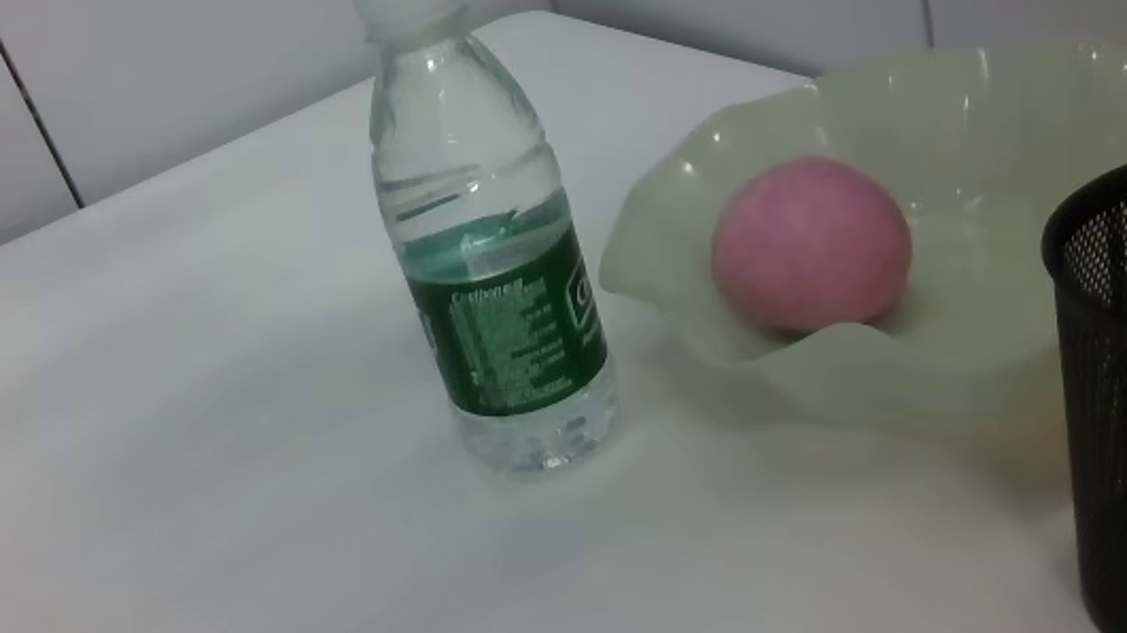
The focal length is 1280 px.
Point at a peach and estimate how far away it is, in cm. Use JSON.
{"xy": [811, 241], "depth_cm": 42.8}
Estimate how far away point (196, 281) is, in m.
0.671
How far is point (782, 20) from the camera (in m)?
0.667
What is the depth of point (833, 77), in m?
0.510
